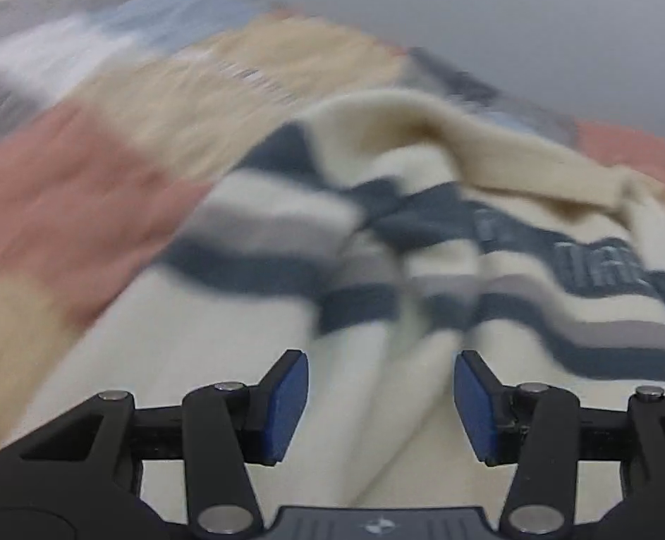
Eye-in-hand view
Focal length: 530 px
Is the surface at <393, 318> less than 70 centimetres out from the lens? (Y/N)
Y
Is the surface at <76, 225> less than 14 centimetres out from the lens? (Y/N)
N
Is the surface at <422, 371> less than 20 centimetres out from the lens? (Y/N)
N
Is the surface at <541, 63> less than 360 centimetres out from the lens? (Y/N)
Y
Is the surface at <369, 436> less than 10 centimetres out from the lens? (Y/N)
N
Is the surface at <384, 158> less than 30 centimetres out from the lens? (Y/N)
N
